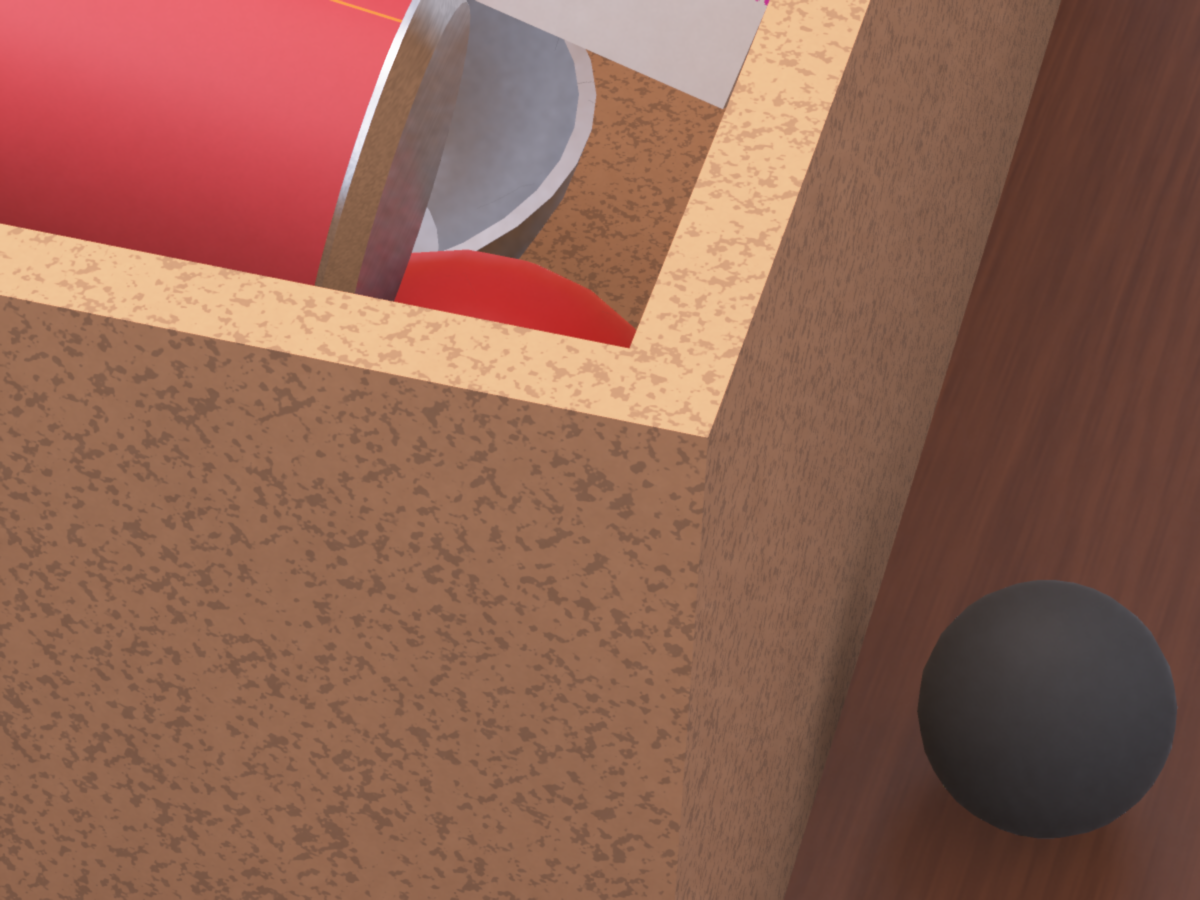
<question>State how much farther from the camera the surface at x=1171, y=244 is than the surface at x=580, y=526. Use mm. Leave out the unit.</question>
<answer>287</answer>
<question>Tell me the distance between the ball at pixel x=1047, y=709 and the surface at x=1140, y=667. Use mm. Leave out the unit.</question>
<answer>17</answer>
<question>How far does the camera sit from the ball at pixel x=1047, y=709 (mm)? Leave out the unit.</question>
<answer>603</answer>
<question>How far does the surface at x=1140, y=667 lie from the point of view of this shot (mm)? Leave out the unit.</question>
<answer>609</answer>
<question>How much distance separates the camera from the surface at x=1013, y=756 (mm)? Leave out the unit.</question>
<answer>605</answer>
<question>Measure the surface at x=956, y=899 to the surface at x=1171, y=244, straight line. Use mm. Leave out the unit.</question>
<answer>170</answer>
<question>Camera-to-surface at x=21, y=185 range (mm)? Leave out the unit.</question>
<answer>545</answer>
